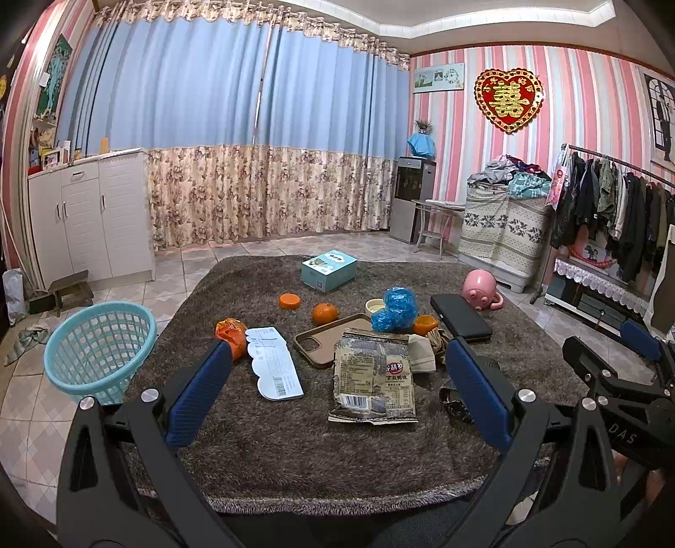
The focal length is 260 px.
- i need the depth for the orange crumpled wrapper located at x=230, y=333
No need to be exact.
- 349 mm
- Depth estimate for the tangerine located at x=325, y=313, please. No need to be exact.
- 431 mm
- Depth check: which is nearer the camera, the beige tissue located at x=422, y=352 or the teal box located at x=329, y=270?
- the beige tissue
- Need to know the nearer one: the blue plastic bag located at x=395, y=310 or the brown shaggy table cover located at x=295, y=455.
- the brown shaggy table cover
